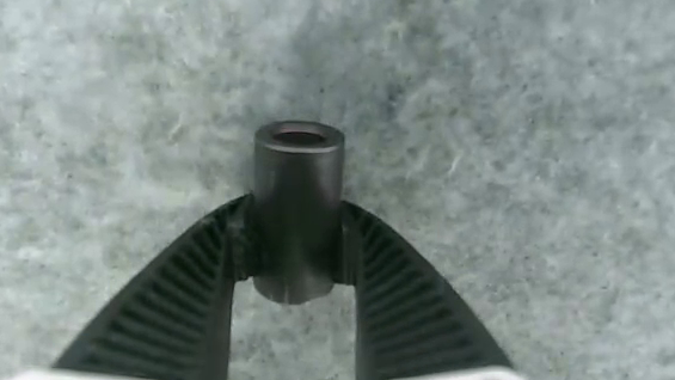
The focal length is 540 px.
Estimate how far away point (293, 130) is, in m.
0.113
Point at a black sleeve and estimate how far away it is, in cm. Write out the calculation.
Location: (299, 165)
Endpoints: (296, 121), (296, 304)
Apparent size = 304 - 121 = 183 px
True size: about 3.9 cm
Depth = focal length * true size / apparent size = 540 * 3.9 / 183 = 11.5 cm
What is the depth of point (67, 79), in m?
0.120
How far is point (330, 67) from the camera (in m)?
0.120
